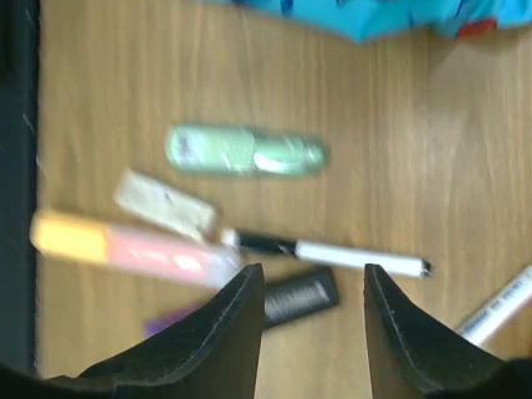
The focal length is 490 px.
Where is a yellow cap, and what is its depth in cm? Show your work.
Pixel: (76, 239)
Endpoints: (31, 229), (107, 244)
Apparent size = sqrt((107 - 31)^2 + (244 - 229)^2) = 77 px
True size: about 4.4 cm
Distance from the camera = focal length * true size / apparent size = 490 * 4.4 / 77 = 28.0 cm
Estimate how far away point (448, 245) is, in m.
0.263
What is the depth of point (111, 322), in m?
0.279
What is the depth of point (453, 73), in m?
0.262
